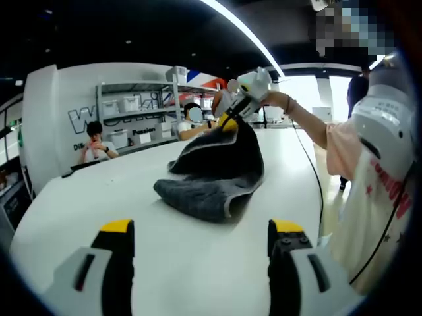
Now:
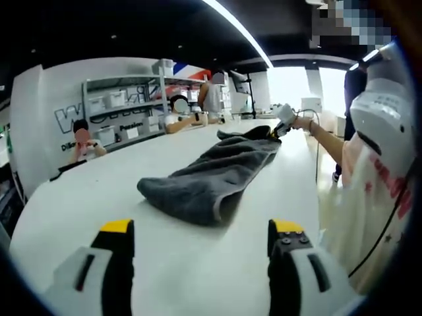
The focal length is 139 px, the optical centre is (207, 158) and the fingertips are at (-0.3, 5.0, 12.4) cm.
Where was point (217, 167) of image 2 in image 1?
[229, 172]
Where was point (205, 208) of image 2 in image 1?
[216, 206]
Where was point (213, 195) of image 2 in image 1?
[224, 196]
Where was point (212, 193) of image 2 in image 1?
[223, 193]
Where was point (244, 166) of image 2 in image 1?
[253, 172]
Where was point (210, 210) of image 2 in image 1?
[221, 209]
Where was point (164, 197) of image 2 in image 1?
[179, 197]
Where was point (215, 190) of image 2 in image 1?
[225, 191]
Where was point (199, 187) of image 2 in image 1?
[211, 188]
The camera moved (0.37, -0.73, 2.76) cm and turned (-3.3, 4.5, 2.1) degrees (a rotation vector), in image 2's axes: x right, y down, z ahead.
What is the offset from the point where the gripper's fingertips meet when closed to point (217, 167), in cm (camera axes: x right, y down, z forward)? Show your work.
Match in image 1: (229, 172)
Lens distortion: small
Without the rotation = (229, 172) rotated by (3.3, -4.5, -2.1) degrees = (218, 163)
Parallax in y = 163 - 167 = -4 px, too small to triangulate
Depth by eye ~ 35.8 cm
Right of the camera = (x - centre x) * depth / focal length = (217 - 207) * 35.8 / 139 = 2.6 cm
Down from the camera = (y - centre y) * depth / focal length = (167 - 158) * 35.8 / 139 = 2.3 cm
From the fingertips = (right, down, depth) - fingertips = (2.6, 2.3, 35.8) - (-0.3, 5.0, 12.4) = (2.9, -2.7, 23.4) cm
Between the fingers? no
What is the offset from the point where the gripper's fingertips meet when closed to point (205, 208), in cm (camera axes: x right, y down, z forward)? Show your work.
Match in image 1: (216, 206)
Lens distortion: small
Without the rotation = (216, 206) rotated by (3.3, -4.5, -2.1) degrees = (207, 197)
Parallax in y = 197 - 208 = -11 px
Pixels from centre = 197 - 158 = 39 px
Depth = (focal length * move down - pixels from centre * move ahead) / parallax = (139 * (-0.73) - 39 * 2.76) / (-11) = (-101.47 - 107.64) / (-11) = -209.11 / (-11) = 19.0 cm
Right of the camera ~ -0.3 cm
Down from the camera ~ 7.2 cm
From the fingertips = (right, down, depth) - fingertips = (-0.3, 7.2, 19.0) - (-0.3, 5.0, 12.4) = (0.0, 2.2, 6.6) cm
Between the fingers? no
